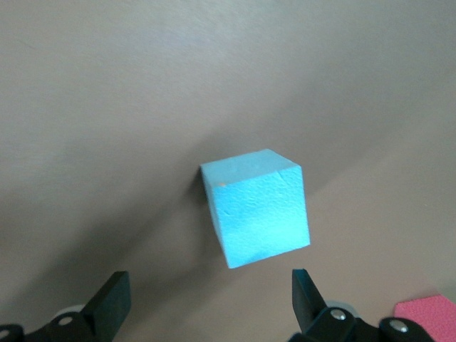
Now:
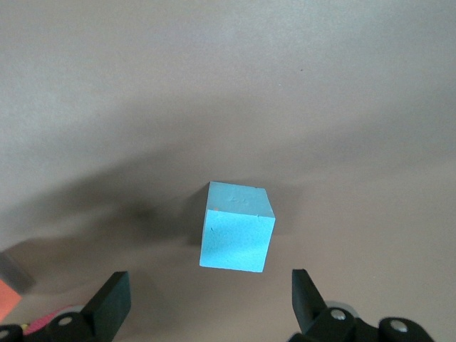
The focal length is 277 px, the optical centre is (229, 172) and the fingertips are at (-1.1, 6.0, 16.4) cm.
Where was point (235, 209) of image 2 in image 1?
[246, 176]
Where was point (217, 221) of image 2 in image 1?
[230, 198]
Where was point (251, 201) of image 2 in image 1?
[260, 163]
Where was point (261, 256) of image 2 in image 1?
[301, 224]
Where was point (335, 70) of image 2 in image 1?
out of view
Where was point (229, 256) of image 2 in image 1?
[262, 239]
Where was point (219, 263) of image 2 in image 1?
[254, 255]
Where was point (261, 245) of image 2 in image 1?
[296, 209]
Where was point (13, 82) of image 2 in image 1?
out of view
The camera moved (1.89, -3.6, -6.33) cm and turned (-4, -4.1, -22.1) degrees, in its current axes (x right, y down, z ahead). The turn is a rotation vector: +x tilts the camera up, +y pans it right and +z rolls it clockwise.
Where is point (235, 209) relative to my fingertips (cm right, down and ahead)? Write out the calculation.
Match in image 1: (246, 176)
Lens distortion: small
With the camera's turn undone = (246, 176) rotated by (4, 4.1, 22.1) degrees = (266, 167)
Disparity in y = 167 - 209 = -42 px
Pixels from centre = 167 - 172 = -5 px
Depth = (focal length · move down - pixels from centre · move ahead) / disparity = (277 · (-3.6) - (-5) · (-6.33)) / (-42) = (-997.2 - 31.65) / (-42) = -1028.85 / (-42) = 24.5 cm
Right of the camera = (x - centre x) · depth / focal length = (235 - 229) · 24.5 / 277 = 0.5 cm
Down from the camera = (y - centre y) · depth / focal length = (209 - 172) · 24.5 / 277 = 3.3 cm
From the fingertips = (right, down, depth) - fingertips = (0.5, 3.3, 24.5) - (-1.1, 6.0, 16.4) = (1.6, -2.7, 8.1) cm
Is that point where the fingertips would close? no
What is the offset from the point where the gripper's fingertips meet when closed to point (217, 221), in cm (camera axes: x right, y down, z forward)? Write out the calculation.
Match in image 1: (230, 198)
Lens distortion: small
With the camera's turn undone = (230, 198) rotated by (4, 4.1, 22.1) degrees = (243, 181)
Disparity in y = 181 - 221 = -40 px
Pixels from centre = 181 - 172 = 9 px
Depth = (focal length · move down - pixels from centre · move ahead) / disparity = (277 · (-3.6) - 9 · (-6.33)) / (-40) = (-997.2 - (-56.97)) / (-40) = -940.23 / (-40) = 23.5 cm
Right of the camera = (x - centre x) · depth / focal length = (217 - 229) · 23.5 / 277 = -1.0 cm
Down from the camera = (y - centre y) · depth / focal length = (221 - 172) · 23.5 / 277 = 4.2 cm
From the fingertips = (right, down, depth) - fingertips = (-1.0, 4.2, 23.5) - (-1.1, 6.0, 16.4) = (0.1, -1.8, 7.1) cm
Is that point where the fingertips would close? no
